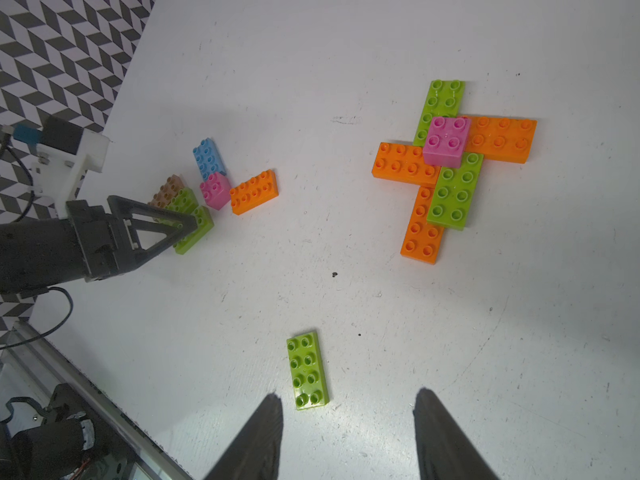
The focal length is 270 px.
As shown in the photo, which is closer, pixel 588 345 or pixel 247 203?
pixel 588 345

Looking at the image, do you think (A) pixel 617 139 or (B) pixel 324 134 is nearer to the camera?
(A) pixel 617 139

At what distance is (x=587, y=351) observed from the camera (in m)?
0.184

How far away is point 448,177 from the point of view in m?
0.237

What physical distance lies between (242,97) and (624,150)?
1.264ft

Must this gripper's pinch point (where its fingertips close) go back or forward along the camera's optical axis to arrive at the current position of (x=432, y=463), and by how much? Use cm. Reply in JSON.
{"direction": "back", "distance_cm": 2.2}

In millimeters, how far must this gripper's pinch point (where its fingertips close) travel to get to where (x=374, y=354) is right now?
153

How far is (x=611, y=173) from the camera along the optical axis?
19.9 centimetres

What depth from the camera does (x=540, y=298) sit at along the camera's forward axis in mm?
199

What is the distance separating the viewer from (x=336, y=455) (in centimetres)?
22.9

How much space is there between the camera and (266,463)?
0.074 meters

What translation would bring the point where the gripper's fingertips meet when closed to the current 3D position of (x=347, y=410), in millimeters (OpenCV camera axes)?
(20, 86, 139)

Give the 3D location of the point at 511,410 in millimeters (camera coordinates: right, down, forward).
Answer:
(138, 114, 193)

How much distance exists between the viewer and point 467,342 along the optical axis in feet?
0.692

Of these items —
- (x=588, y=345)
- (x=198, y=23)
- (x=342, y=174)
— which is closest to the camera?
(x=588, y=345)

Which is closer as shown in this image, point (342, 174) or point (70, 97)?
point (342, 174)

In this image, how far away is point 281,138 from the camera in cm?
32.2

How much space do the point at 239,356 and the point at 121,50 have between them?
0.604 m

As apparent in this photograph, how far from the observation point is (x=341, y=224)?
0.270 meters

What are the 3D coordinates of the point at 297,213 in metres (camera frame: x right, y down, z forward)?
(-0.025, -0.027, 0.292)

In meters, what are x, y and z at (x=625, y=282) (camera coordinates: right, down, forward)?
(0.207, 0.027, 0.184)

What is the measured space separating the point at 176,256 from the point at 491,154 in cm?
36.4

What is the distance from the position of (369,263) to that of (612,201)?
17.9 cm

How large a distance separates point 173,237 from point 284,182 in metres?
0.138

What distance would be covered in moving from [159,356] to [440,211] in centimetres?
35.5

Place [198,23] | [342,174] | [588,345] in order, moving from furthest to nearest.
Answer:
[198,23] → [342,174] → [588,345]

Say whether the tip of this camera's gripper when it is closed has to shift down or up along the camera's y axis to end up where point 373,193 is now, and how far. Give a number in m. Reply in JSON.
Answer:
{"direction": "up", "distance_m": 0.095}
